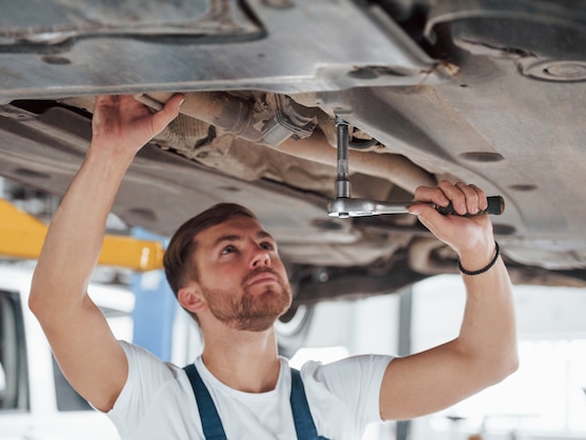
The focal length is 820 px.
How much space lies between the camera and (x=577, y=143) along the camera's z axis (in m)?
1.27

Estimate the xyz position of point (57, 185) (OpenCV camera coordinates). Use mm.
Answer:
(-559, -81, 1950)

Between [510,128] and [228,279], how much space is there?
33.1 inches

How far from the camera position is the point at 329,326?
12691mm

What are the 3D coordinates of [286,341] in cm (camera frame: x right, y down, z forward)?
(-2, 46, 310)

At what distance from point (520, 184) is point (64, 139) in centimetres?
87

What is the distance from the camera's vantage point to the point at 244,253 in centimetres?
188

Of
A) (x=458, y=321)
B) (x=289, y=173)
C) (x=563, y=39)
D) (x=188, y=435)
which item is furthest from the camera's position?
(x=458, y=321)

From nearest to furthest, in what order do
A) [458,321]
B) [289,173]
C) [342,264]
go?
[289,173] < [342,264] < [458,321]

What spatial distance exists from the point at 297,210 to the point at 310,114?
769 mm

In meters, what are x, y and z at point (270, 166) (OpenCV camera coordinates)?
(-0.05, -0.12, 1.93)

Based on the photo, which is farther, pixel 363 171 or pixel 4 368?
pixel 4 368

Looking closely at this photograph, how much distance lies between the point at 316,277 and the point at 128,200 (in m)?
0.98

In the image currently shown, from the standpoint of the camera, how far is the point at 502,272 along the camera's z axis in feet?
5.65

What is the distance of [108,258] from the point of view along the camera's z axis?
4536mm

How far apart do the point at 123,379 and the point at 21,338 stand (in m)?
1.97

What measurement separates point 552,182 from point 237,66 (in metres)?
0.80

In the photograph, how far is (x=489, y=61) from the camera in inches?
39.3

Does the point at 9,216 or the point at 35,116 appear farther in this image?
the point at 9,216

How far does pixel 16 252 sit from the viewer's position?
13.9ft

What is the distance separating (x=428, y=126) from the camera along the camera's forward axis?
4.28 feet

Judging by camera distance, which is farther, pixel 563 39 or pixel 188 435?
pixel 188 435

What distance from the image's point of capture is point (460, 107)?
112cm
